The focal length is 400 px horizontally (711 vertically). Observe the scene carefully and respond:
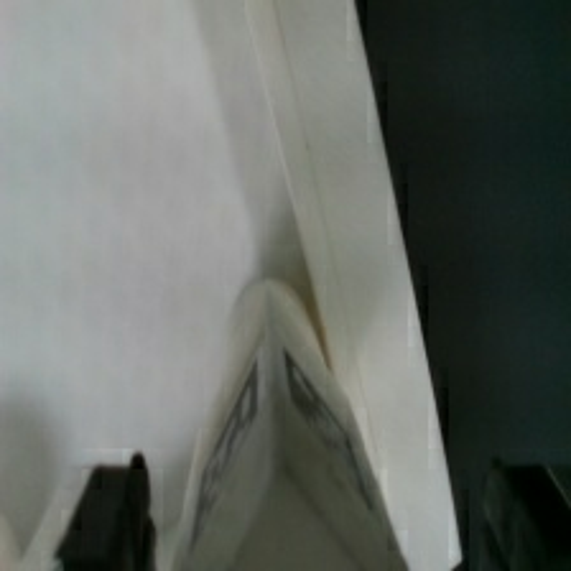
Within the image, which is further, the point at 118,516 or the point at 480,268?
the point at 480,268

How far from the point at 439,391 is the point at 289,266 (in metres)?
0.065

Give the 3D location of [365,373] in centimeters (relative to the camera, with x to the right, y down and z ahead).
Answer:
(2.3, 1.6, 12.1)

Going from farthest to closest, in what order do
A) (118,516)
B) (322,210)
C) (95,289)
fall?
(95,289), (322,210), (118,516)

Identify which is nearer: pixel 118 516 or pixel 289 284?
pixel 118 516

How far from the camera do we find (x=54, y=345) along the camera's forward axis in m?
0.137

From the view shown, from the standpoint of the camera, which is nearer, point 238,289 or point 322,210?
point 322,210

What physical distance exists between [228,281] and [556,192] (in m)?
0.122

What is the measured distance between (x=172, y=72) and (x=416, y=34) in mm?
83

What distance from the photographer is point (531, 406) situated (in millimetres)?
158

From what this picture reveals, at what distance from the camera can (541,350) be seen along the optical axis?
156 millimetres

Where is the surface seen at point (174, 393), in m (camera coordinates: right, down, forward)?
(-0.040, 0.022, 0.142)

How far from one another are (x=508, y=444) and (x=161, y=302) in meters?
0.135

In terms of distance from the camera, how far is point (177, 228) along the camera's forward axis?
13.7cm

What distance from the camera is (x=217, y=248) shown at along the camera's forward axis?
0.454ft

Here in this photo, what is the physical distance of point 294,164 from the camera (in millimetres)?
113

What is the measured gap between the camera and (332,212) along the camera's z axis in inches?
4.54

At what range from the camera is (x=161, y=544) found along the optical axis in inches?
5.65

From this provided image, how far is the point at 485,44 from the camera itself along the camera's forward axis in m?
0.142

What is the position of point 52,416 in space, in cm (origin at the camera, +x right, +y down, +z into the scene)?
(-8.2, 2.6, 13.9)

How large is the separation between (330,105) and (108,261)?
8.0 centimetres

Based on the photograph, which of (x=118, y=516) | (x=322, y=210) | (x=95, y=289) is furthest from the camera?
(x=95, y=289)
